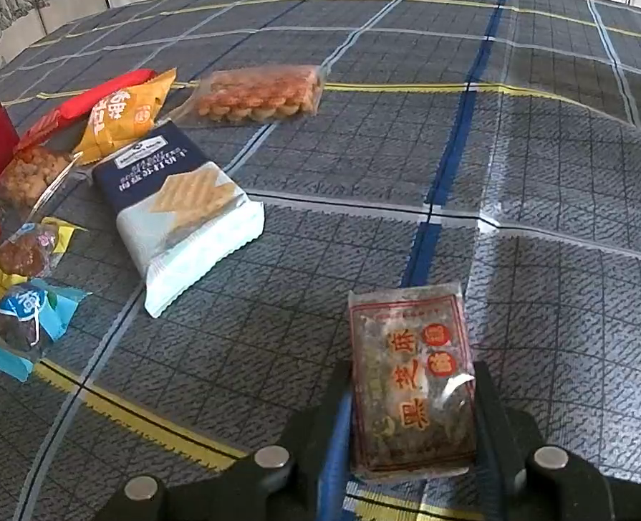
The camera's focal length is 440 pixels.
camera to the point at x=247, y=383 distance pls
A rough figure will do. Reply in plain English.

It's about 14 centimetres away.

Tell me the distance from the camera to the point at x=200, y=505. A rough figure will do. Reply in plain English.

7 centimetres.

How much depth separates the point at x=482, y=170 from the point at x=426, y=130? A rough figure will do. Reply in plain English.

by 3 centimetres

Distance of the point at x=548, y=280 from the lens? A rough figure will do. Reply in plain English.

Estimated at 14 centimetres.

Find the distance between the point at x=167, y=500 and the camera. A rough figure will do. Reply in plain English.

The point at x=167, y=500 sits about 7 centimetres away.

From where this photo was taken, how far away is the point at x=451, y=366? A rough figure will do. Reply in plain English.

The camera is 10 centimetres from the point at x=451, y=366.

